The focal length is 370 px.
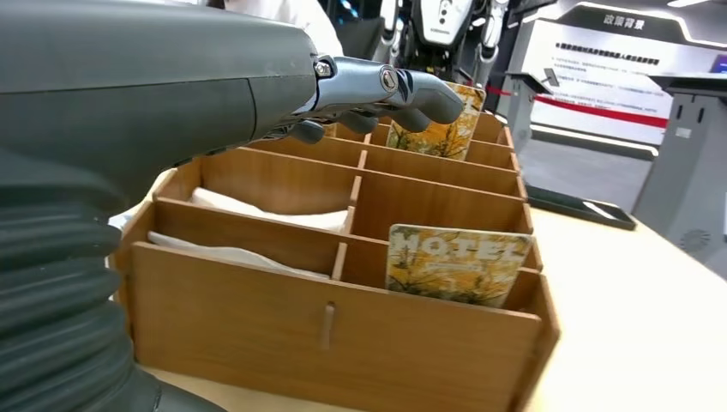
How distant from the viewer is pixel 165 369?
179 mm

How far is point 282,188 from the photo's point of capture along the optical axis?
216mm

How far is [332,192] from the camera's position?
0.214 m

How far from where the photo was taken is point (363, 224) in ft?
0.719

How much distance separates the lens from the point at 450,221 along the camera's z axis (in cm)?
21.5

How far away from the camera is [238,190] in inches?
8.60
